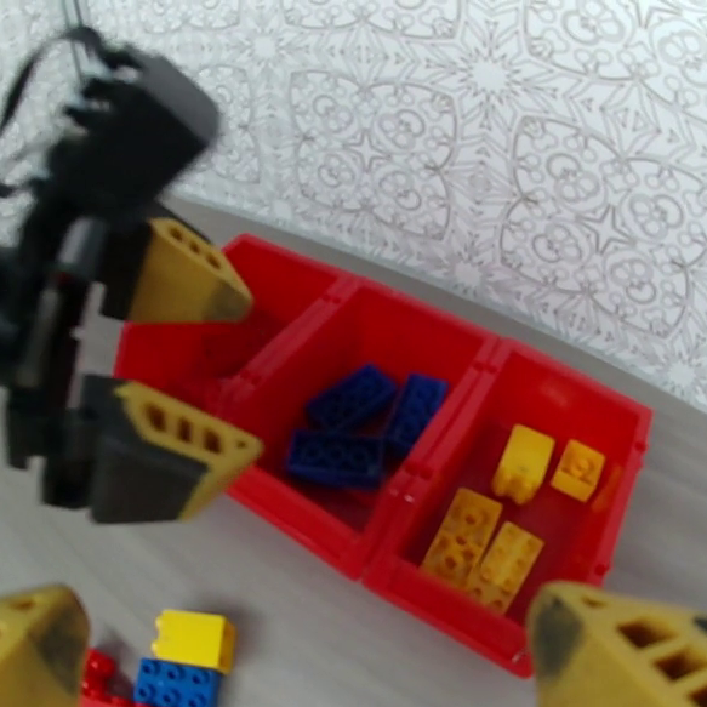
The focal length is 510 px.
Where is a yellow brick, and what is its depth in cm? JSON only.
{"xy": [190, 638], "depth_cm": 25.8}
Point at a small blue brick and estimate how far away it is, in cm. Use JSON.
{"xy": [329, 459], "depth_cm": 34.3}
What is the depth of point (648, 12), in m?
0.212
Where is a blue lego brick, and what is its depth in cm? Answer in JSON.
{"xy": [346, 405], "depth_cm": 37.0}
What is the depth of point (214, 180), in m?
0.646
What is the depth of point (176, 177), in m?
0.130
